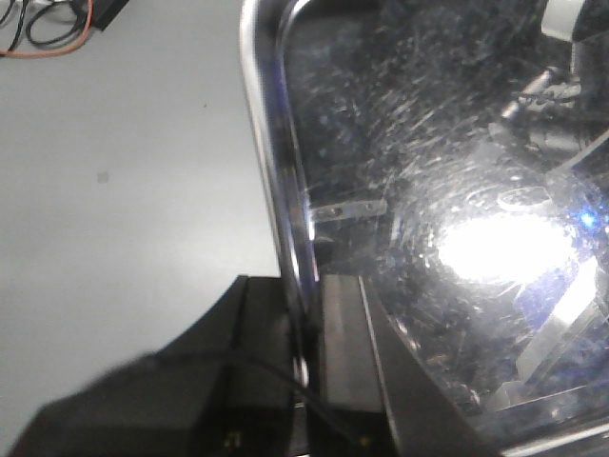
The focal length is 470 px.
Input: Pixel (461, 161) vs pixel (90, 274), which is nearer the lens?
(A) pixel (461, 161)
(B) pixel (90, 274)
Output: A
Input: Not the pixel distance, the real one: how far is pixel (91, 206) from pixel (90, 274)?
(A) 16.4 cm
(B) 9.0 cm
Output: A
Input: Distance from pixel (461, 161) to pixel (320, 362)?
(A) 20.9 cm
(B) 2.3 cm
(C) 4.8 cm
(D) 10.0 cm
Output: D
